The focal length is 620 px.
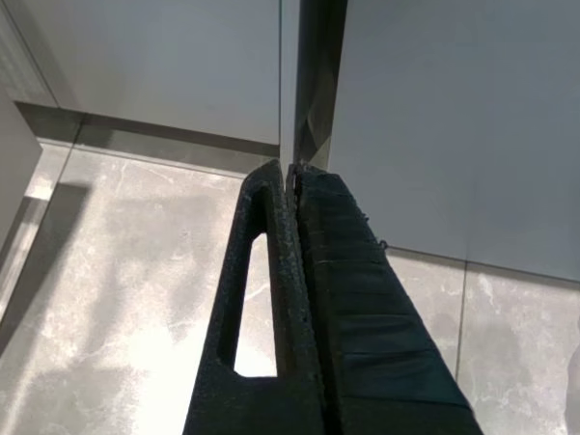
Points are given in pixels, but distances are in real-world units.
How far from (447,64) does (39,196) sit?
610 millimetres

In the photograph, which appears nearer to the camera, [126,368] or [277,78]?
[277,78]

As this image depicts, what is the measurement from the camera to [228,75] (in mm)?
685

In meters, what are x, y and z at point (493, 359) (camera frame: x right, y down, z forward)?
(0.250, 0.175, 0.791)

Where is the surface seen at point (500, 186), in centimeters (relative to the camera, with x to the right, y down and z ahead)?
(20.9, -3.2, 63.9)

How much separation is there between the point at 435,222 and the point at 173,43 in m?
0.356

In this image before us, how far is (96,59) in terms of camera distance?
0.704 m

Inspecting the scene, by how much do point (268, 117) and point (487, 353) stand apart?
0.399m

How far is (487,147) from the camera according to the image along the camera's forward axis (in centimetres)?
58.2

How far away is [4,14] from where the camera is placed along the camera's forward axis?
663 mm

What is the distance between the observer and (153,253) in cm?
82.6

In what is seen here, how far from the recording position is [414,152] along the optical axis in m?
0.612

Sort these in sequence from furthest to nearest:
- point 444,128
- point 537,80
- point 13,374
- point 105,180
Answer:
1. point 105,180
2. point 13,374
3. point 444,128
4. point 537,80

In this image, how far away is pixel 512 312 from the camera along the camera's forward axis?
0.812 m

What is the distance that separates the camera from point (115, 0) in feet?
1.997

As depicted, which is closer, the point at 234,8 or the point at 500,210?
the point at 234,8

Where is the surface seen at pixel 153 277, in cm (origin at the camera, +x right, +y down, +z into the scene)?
(-18.1, 7.8, 81.3)

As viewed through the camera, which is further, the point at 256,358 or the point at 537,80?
the point at 256,358

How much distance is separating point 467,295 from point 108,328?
0.462 meters

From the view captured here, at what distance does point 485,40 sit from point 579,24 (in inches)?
2.44

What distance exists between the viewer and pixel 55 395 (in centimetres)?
75.4

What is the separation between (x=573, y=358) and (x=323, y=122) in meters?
0.454

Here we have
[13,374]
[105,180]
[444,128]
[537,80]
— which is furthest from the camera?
[105,180]
